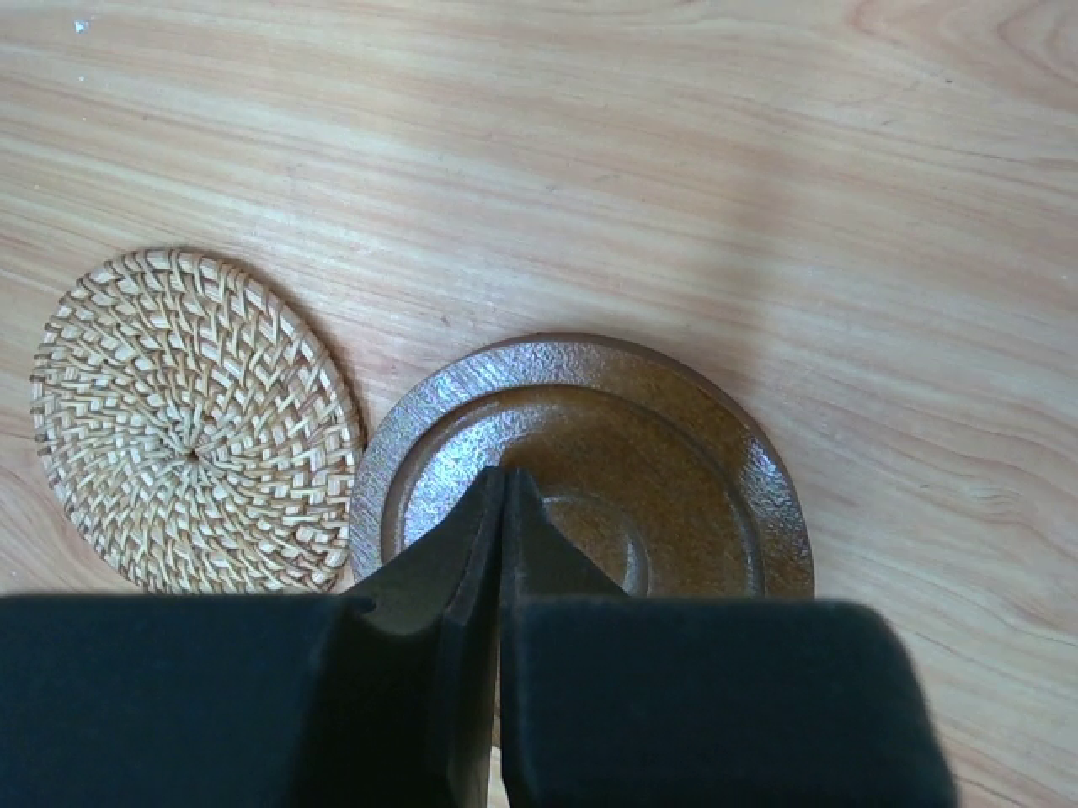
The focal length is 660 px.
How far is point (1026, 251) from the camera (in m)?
0.121
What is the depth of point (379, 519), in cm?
16.2
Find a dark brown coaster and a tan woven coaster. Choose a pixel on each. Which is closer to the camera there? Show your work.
Dark brown coaster: at (657, 475), depth ~ 14.0 cm
Tan woven coaster: at (196, 421), depth ~ 17.5 cm
Compare the depths: 14.0 < 17.5
Closer: dark brown coaster
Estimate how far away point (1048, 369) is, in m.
0.125
